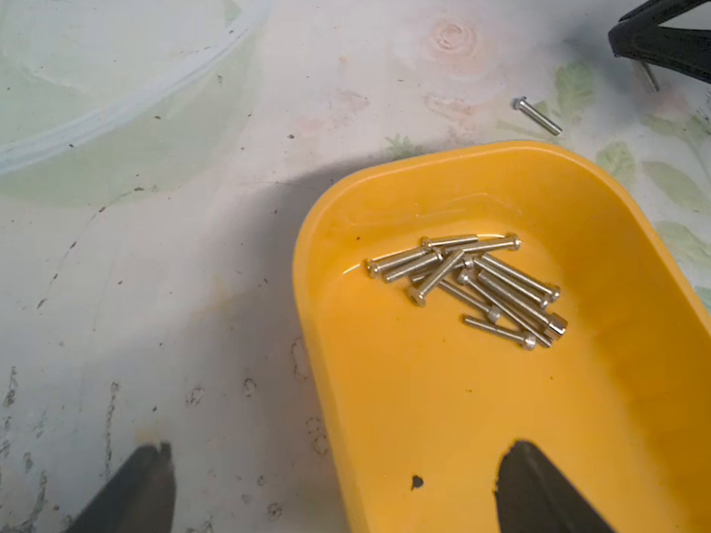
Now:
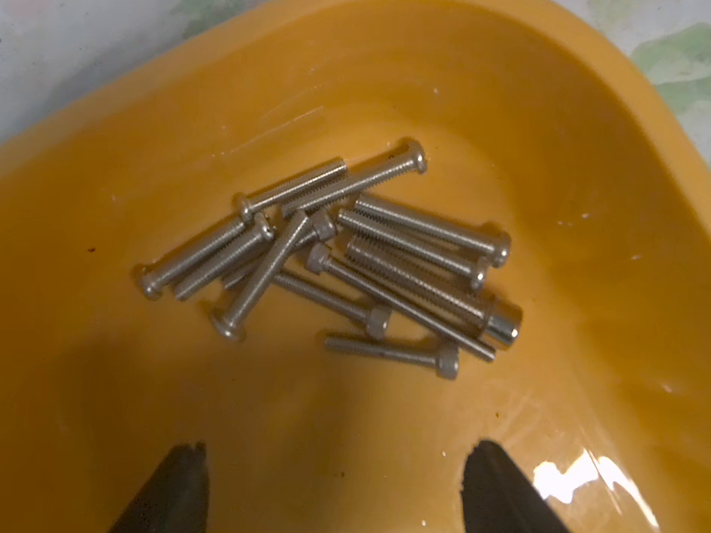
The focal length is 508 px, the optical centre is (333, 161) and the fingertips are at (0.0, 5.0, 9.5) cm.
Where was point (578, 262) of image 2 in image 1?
[594, 299]
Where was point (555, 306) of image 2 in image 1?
[581, 326]
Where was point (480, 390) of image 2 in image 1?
[543, 361]
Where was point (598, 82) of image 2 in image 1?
[626, 209]
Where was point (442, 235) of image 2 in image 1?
[525, 280]
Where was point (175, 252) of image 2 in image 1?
[388, 257]
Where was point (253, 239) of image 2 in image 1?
[432, 259]
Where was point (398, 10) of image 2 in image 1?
[537, 159]
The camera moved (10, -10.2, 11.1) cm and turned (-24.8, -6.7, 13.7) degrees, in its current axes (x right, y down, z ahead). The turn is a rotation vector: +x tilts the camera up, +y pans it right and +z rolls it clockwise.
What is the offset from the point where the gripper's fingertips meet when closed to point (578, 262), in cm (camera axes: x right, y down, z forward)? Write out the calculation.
Same point in image 1: (594, 299)
Lens distortion: small
Without the rotation = (594, 299) rotated by (24.8, 6.7, -13.7) degrees = (676, 0)
Shift in y = 0 − 262 = -262 px
Pixels from centre = 0 − 161 = -161 px
Depth = (focal length × move down − pixels from centre × move ahead) ÷ shift = (508 × (-10.2) − (-161) × 11.1) ÷ (-262) = (-5181.6 − (-1787.1)) ÷ (-262) = -3394.5 ÷ (-262) = 13.0 cm
Right of the camera ≈ 6.2 cm
Down from the camera ≈ 2.4 cm
From the fingertips = (right, down, depth) − fingertips = (6.2, 2.4, 13.0) − (0.0, 5.0, 9.5) = (6.2, -2.6, 3.5) cm
Between the fingers? no
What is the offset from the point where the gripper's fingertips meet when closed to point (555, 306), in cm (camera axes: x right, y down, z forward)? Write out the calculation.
Same point in image 1: (581, 326)
Lens distortion: small
Without the rotation = (581, 326) rotated by (24.8, 6.7, -13.7) degrees = (661, 32)
Shift in y = 32 − 306 = -274 px
Pixels from centre = 32 − 161 = -129 px
Depth = (focal length × move down − pixels from centre × move ahead) ÷ shift = (508 × (-10.2) − (-129) × 11.1) ÷ (-274) = (-5181.6 − (-1431.9)) ÷ (-274) = -3749.7 ÷ (-274) = 13.7 cm
Right of the camera ≈ 6.0 cm
Down from the camera ≈ 3.7 cm
From the fingertips = (right, down, depth) − fingertips = (6.0, 3.7, 13.7) − (0.0, 5.0, 9.5) = (6.0, -1.3, 4.2) cm
Between the fingers? no
